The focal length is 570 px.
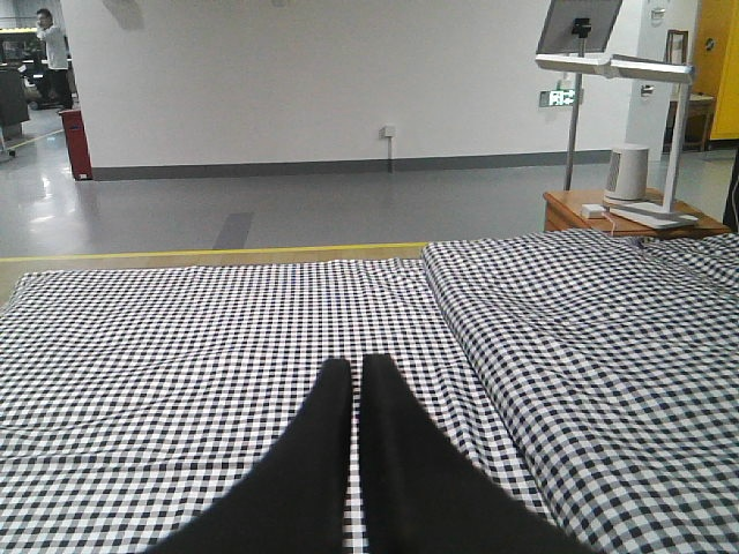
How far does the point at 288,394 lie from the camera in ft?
3.106

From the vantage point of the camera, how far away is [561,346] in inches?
36.33

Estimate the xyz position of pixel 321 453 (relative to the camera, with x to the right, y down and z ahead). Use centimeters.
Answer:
(-0.5, 2.8, 8.0)

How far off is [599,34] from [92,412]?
2.153 m

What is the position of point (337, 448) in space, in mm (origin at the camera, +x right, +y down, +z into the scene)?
(-3, 28, 83)

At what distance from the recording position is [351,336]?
3.684 feet

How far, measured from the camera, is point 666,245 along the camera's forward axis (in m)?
1.455

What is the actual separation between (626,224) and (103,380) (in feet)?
4.803

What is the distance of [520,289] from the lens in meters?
1.173

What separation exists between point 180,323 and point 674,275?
1.004 metres

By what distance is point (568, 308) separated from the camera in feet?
3.524

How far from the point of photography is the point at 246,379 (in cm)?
99.2

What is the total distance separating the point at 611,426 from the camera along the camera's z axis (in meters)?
0.731

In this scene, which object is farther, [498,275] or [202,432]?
[498,275]

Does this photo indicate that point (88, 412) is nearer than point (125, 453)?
No

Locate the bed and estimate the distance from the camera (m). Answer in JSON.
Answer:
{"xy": [208, 346], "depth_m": 1.098}

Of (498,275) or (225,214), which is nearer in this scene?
(498,275)

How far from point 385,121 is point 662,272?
384.8 centimetres
